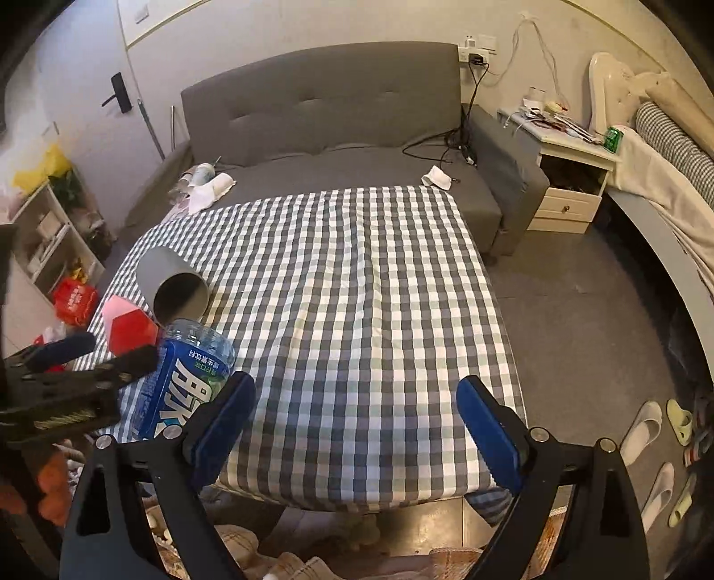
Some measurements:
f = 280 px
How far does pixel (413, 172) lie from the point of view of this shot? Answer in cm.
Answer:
It's 81.1 cm away.
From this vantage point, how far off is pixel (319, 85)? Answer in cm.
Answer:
Around 80.9 cm.
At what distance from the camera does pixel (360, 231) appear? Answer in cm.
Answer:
I'd say 32.6 cm.
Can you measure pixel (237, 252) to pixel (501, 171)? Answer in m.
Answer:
My estimate is 0.748 m.
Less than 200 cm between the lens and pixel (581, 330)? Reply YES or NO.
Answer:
YES
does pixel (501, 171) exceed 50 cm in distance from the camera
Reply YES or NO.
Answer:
YES
